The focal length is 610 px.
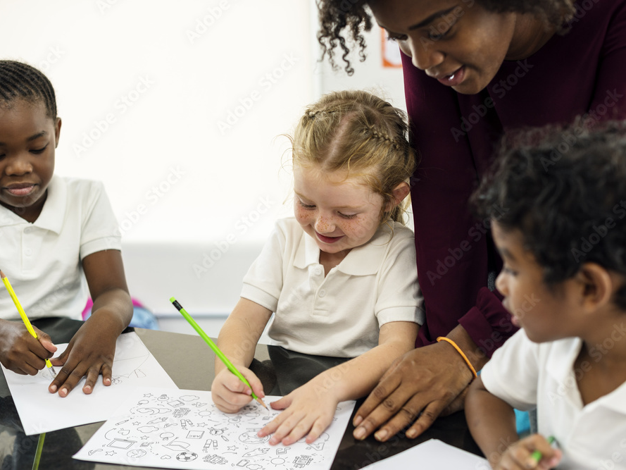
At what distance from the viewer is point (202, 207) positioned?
8.94 feet

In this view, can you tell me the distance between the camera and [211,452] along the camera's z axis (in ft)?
2.77

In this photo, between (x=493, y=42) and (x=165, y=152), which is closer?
(x=493, y=42)

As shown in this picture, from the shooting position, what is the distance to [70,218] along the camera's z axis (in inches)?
60.2

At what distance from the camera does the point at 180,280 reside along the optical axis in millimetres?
2783

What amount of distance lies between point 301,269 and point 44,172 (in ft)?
2.06

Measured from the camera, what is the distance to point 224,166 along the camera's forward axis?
2673 mm

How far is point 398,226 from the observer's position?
4.31 feet

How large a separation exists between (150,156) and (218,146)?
12.0 inches

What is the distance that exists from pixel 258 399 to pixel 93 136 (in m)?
1.99

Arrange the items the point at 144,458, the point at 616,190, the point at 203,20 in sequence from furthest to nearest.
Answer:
the point at 203,20
the point at 144,458
the point at 616,190

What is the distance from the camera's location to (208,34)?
8.44 feet

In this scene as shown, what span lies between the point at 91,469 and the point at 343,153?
0.68m

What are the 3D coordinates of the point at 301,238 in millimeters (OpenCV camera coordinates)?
(-26, 8, 1321)

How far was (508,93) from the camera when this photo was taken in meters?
1.05

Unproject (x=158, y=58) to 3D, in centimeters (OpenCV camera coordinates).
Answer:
(-66, -75, 259)

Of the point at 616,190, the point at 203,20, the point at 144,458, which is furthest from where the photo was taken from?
the point at 203,20

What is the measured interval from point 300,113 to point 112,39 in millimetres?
875

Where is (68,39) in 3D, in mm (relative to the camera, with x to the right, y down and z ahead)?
(-1039, -832, 2574)

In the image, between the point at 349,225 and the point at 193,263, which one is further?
the point at 193,263

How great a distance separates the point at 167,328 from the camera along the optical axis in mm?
2852

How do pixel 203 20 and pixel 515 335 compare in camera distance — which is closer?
pixel 515 335

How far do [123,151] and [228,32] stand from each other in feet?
2.25
